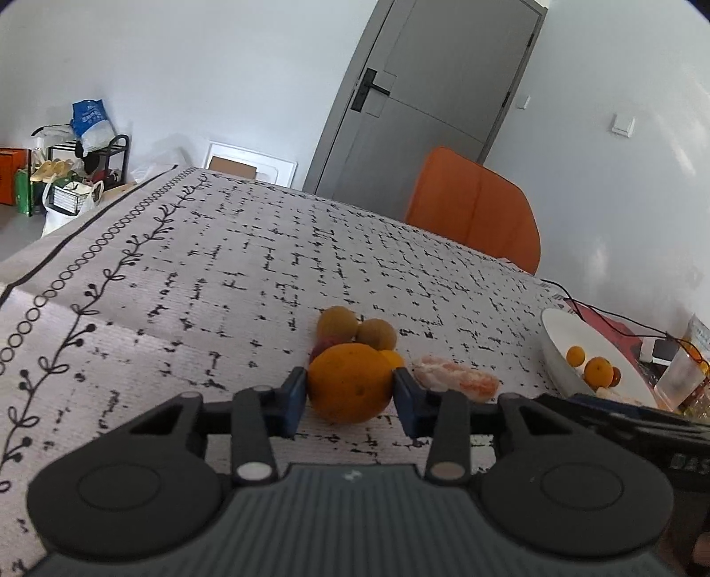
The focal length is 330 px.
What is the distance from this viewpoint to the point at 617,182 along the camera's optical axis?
832 millimetres

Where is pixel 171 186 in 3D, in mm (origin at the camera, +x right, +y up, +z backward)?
(-214, 130, -334)

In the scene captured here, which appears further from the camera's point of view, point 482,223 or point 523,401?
point 482,223

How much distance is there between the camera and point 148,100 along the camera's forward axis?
1.230 meters

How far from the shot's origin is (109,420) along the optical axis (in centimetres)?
10.9

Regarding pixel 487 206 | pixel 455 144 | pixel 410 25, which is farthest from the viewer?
pixel 455 144

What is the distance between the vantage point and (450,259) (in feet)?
1.472

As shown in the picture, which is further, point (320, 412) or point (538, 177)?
point (538, 177)

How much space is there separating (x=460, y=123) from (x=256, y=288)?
1735mm

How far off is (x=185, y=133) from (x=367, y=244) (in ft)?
4.998

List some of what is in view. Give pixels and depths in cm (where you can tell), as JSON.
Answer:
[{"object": "black cable", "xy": [628, 335]}, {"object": "clear container", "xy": [678, 381]}, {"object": "red fruit", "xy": [325, 344]}, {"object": "large orange", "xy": [350, 384], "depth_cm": 13.1}, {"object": "small yellow citrus", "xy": [392, 357]}]

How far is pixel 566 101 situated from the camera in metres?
1.076

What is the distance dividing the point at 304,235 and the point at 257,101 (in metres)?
1.410

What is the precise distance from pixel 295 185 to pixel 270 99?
1.571ft

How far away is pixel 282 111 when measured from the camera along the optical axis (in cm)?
141.0

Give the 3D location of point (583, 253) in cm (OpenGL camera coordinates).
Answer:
(83.4, 15.6, -97.1)

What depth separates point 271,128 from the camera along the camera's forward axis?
57.07 inches

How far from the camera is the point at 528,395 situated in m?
0.246
